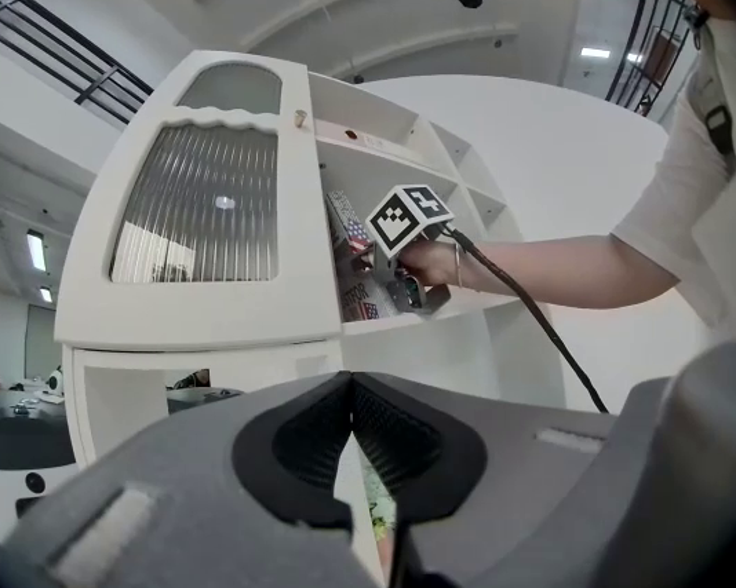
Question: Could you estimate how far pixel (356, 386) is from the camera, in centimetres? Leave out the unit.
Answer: 10.3

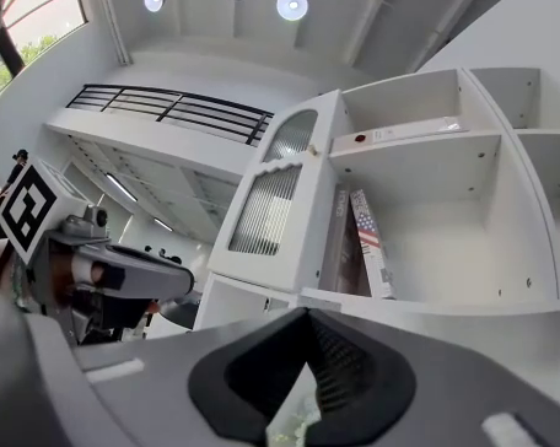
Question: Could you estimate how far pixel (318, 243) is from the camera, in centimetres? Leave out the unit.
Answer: 37.6

